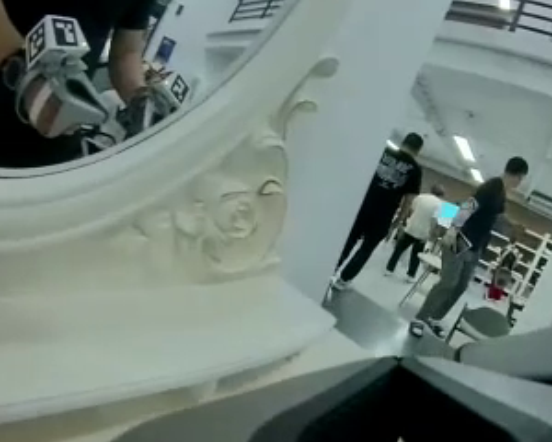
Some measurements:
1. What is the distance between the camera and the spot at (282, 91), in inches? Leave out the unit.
12.0
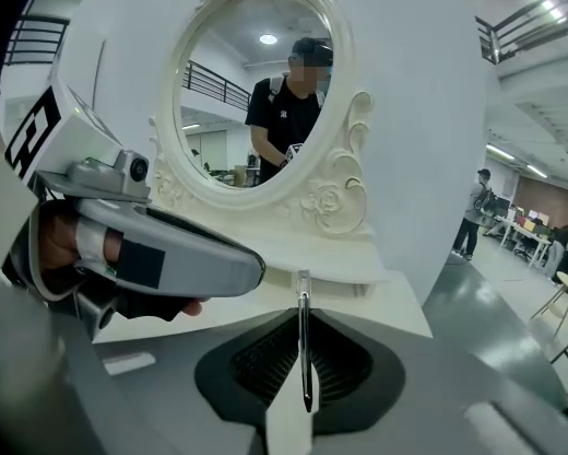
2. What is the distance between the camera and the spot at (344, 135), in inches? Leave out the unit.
11.2
